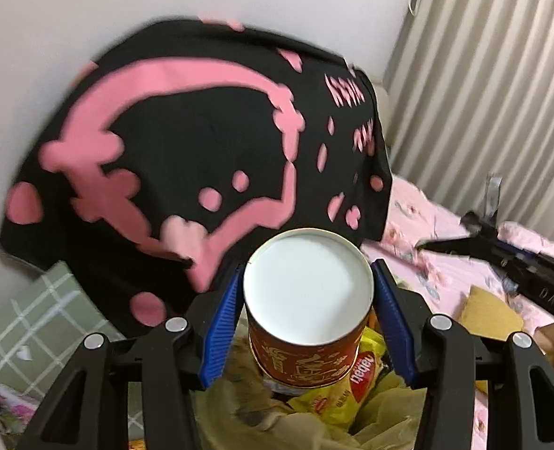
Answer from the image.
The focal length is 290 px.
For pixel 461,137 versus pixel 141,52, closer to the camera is pixel 141,52.
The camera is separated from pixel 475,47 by 1.24 metres.
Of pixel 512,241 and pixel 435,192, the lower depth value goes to pixel 512,241.
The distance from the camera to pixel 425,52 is 1.43 metres.
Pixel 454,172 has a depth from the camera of 1.70 metres.
